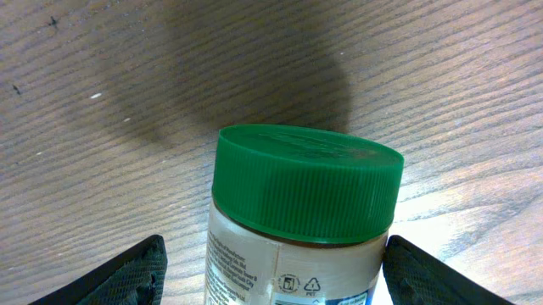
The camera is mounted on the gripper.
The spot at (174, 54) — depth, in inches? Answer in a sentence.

The spot at (174, 54) appears at a camera distance of 4.9 in.

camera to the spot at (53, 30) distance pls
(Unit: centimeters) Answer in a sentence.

The z-distance from the camera to the spot at (53, 30) is 12.2 cm.

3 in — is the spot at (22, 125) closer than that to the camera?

no

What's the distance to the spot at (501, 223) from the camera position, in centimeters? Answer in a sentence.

The range from the camera to the spot at (501, 223) is 14.3 cm.

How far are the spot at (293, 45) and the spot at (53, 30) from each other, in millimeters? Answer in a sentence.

A straight line from the spot at (293, 45) to the spot at (53, 30) would be 108 mm long.

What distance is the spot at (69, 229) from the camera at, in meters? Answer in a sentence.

The range from the camera to the spot at (69, 229) is 0.148 m.

